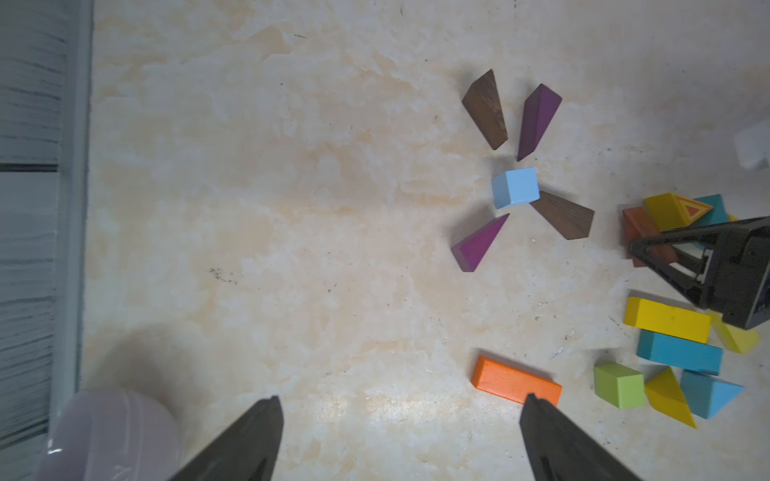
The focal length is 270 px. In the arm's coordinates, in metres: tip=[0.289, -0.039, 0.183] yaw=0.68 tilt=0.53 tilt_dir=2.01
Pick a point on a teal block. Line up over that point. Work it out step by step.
Teal block: at (667, 349)
Spot straight below the gripper: (370, 318)
Gap right in the picture ≈ 0.310 m
Gap up in the picture ≈ -0.035 m
Picture right, in the arm's axes = (cos(yaw), sin(yaw)) = (cos(0.68), sin(0.68)) = (0.778, 0.629)
Picture up, in the arm's axes = (-sin(yaw), cos(yaw)) = (-0.629, 0.778)
Move = gap right · picture right + gap up · picture up = 0.310 · (0.778, 0.629) + (-0.035) · (-0.629, 0.778) = (0.263, 0.168) m
New position = tip + move = (0.289, -0.039) + (0.263, 0.168) = (0.552, 0.129) m
Length of the move = √(0.263² + 0.168²) = 0.312 m
Lined up before moving (within 0.02 m)? 0.312 ≥ 0.02, so no
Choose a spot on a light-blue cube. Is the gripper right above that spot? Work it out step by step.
Light-blue cube: at (514, 186)
Spot straight below the gripper: (370, 318)
Gap right in the picture ≈ 0.134 m
Gap up in the picture ≈ 0.118 m
Picture right, in the arm's axes = (cos(yaw), sin(yaw)) = (cos(0.68), sin(0.68)) = (0.778, 0.629)
Picture up, in the arm's axes = (-sin(yaw), cos(yaw)) = (-0.629, 0.778)
Move = gap right · picture right + gap up · picture up = 0.134 · (0.778, 0.629) + 0.118 · (-0.629, 0.778) = (0.030, 0.176) m
New position = tip + move = (0.289, -0.039) + (0.030, 0.176) = (0.319, 0.137) m
Length of the move = √(0.030² + 0.176²) = 0.179 m
Lined up (within 0.02 m)? 0.179 ≥ 0.02, so no
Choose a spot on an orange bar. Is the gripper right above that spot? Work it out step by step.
Orange bar: at (498, 379)
Spot straight below the gripper: (370, 318)
Gap right in the picture ≈ 0.124 m
Gap up in the picture ≈ -0.057 m
Picture right, in the arm's axes = (cos(yaw), sin(yaw)) = (cos(0.68), sin(0.68)) = (0.778, 0.629)
Picture up, in the arm's axes = (-sin(yaw), cos(yaw)) = (-0.629, 0.778)
Move = gap right · picture right + gap up · picture up = 0.124 · (0.778, 0.629) + (-0.057) · (-0.629, 0.778) = (0.132, 0.034) m
New position = tip + move = (0.289, -0.039) + (0.132, 0.034) = (0.421, -0.005) m
Length of the move = √(0.132² + 0.034²) = 0.136 m
Lined up (within 0.02 m)? 0.136 ≥ 0.02, so no
